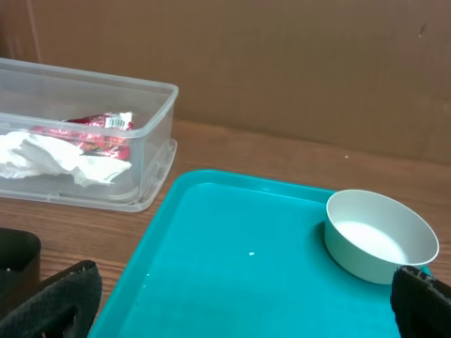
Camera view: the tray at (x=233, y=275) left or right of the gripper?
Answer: left
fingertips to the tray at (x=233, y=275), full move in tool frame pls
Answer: left by 1.4 cm, down by 15.2 cm, forward by 15.2 cm
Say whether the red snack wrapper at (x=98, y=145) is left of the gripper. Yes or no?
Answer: yes
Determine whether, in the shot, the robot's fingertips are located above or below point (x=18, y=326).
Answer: above
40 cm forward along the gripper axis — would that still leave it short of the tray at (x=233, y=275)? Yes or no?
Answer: no
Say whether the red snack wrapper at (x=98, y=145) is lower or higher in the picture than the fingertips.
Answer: higher
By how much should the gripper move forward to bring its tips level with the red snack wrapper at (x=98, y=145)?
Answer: 22.7 cm
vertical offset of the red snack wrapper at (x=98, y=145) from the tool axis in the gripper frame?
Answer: down by 4.5 cm
